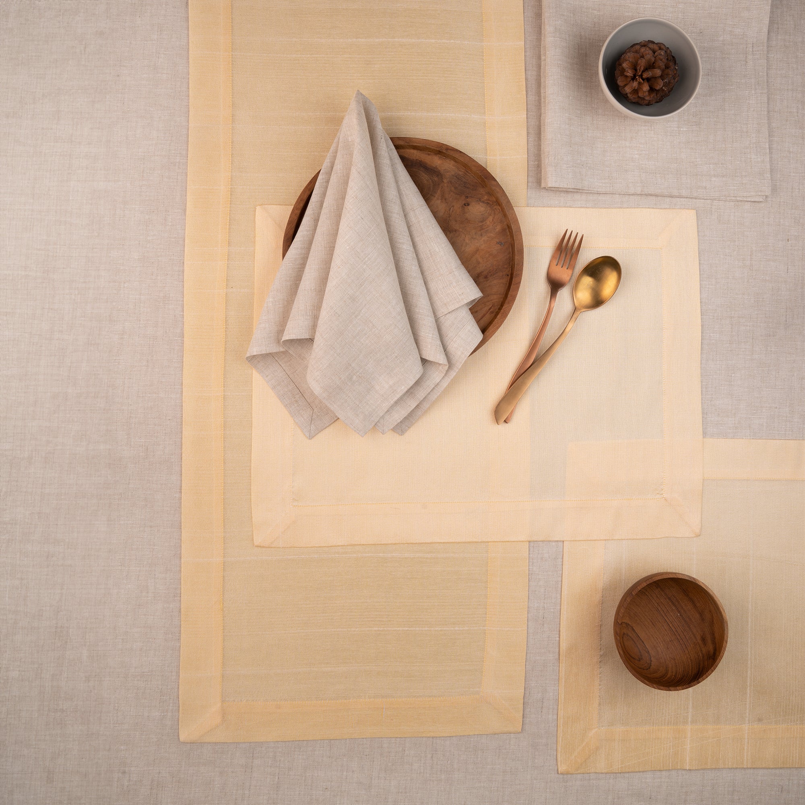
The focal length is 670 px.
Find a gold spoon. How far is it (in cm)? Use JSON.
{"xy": [583, 298], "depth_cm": 71.6}
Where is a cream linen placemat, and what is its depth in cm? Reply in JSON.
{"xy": [547, 438], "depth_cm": 72.8}
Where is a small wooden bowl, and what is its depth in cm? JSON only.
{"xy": [670, 631], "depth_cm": 71.7}
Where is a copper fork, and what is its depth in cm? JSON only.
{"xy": [555, 282], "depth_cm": 71.4}
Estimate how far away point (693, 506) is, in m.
0.737
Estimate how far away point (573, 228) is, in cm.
73.1
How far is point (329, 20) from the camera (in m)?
0.725
